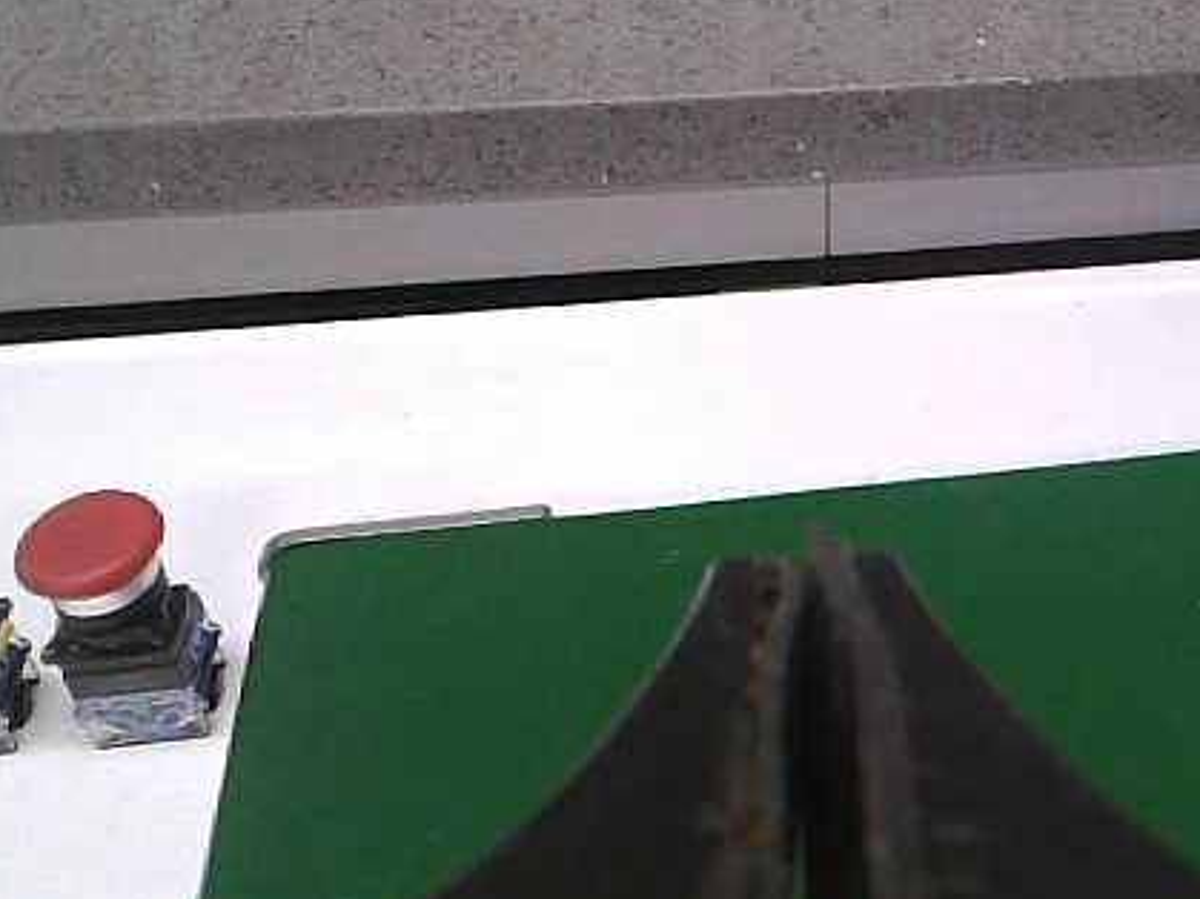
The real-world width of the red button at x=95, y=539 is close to 3.7 cm.
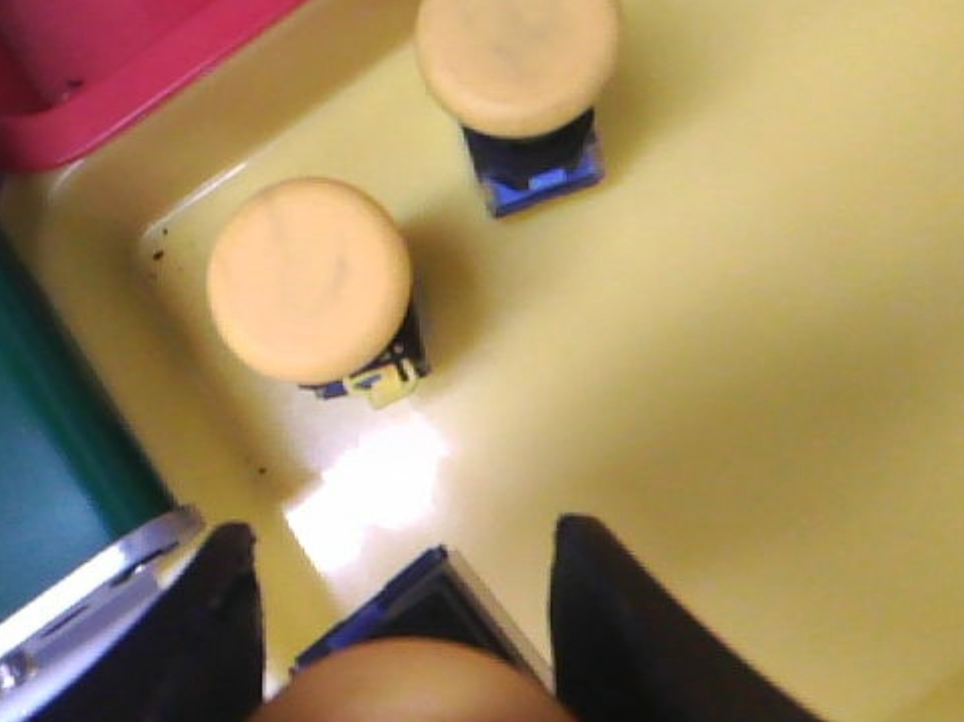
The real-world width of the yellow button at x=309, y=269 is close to 3.9 cm.
